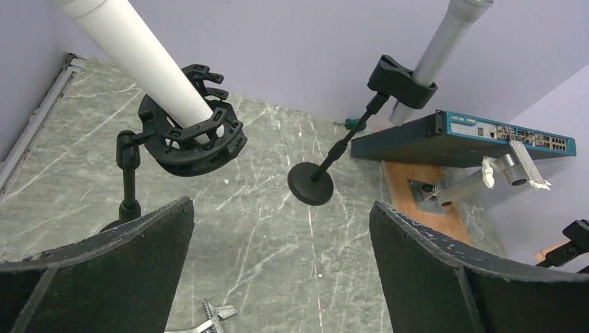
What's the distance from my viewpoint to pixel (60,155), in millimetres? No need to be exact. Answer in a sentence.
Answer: The camera sees pixel (60,155) at a depth of 506 millimeters.
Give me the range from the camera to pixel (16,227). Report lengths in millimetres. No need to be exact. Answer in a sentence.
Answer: From the viewpoint of this photo, pixel (16,227) is 424 millimeters away.
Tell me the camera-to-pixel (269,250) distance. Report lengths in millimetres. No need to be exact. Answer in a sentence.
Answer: From where the picture was taken, pixel (269,250) is about 554 millimeters away.
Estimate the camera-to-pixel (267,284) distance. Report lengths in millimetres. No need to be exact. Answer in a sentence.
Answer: In camera coordinates, pixel (267,284) has a depth of 517 millimeters.
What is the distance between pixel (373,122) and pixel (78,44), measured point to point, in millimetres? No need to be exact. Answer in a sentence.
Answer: The real-world distance between pixel (373,122) and pixel (78,44) is approximately 750 millimeters.
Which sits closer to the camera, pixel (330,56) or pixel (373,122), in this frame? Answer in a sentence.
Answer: Comparing how far pixel (330,56) and pixel (373,122) are from the camera, the nearer is pixel (330,56).
